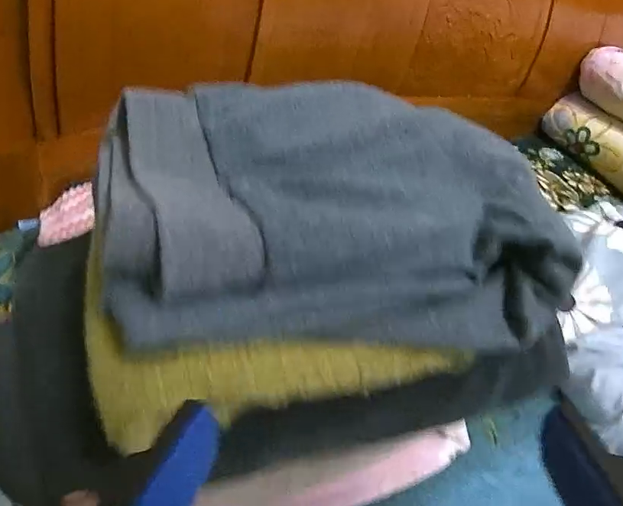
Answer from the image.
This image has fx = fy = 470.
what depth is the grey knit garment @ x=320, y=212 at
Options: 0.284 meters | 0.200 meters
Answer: 0.200 meters
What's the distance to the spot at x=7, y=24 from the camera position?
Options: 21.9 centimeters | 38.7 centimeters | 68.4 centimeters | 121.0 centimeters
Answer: 38.7 centimeters
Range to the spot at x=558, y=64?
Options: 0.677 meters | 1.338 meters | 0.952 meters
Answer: 0.952 meters
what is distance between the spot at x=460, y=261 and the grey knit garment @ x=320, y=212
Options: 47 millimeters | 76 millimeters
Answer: 76 millimeters
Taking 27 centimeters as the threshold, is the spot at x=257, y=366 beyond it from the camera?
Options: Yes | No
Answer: No
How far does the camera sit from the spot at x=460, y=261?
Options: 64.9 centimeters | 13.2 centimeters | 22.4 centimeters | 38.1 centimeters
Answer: 22.4 centimeters
